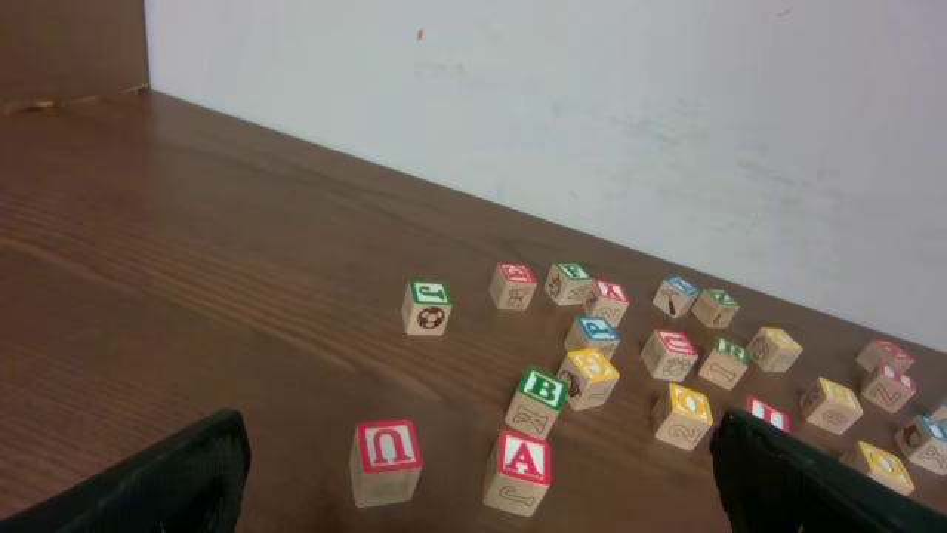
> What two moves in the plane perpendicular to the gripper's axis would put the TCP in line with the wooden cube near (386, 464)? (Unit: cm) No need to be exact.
4 cm to the left / 12 cm down
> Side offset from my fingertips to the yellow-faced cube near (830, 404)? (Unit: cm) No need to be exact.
30 cm to the right
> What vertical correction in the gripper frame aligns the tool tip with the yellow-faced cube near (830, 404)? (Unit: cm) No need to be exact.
21 cm down
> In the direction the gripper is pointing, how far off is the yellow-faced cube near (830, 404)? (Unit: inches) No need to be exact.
9 in
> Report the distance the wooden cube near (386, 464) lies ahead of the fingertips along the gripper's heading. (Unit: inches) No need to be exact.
4 in
